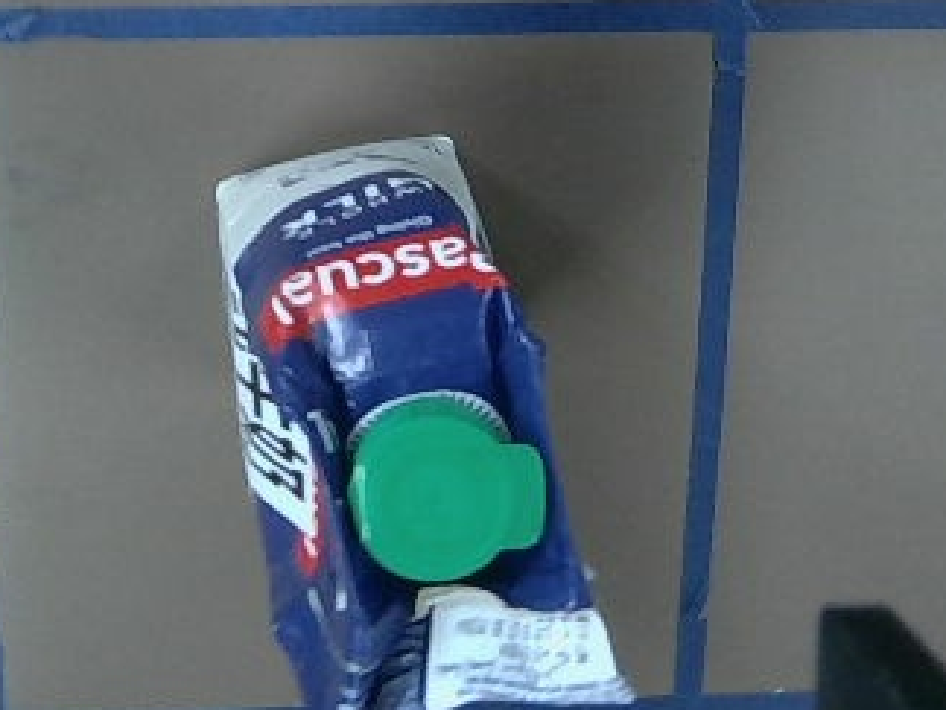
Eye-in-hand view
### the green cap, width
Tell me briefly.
32 mm

